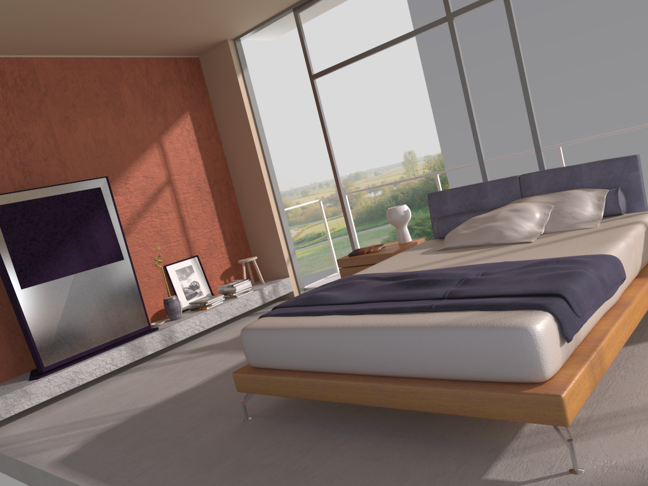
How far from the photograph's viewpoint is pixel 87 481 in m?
3.11

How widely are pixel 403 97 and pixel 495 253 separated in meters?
21.6

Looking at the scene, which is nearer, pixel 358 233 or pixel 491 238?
pixel 491 238

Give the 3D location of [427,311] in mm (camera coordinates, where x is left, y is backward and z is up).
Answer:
(-486, -2643, -323)

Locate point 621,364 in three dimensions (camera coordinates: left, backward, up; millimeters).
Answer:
(-1525, -2891, -624)

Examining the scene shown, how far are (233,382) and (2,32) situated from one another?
3.51 meters

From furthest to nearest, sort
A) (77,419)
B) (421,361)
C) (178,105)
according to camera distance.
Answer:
(178,105)
(77,419)
(421,361)

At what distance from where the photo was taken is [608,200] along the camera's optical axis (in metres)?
3.81

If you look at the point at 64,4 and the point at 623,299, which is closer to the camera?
the point at 623,299

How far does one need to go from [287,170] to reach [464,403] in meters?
21.7

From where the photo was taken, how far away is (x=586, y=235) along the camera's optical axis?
3439mm

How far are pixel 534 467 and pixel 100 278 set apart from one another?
4.25 m

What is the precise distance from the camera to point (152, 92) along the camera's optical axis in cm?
640

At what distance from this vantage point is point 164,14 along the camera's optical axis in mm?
5272

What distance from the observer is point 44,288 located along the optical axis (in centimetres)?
488

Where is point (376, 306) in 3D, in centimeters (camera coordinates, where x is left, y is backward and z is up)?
(-27, -294, -33)

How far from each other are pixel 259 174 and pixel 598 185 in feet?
12.7

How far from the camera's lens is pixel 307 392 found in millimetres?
2974

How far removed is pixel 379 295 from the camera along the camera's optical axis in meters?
3.11

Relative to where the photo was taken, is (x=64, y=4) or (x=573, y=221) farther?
(x=64, y=4)

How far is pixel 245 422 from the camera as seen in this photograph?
11.1 ft

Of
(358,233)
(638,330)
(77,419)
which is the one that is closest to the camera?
(638,330)

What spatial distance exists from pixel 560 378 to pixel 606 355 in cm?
40
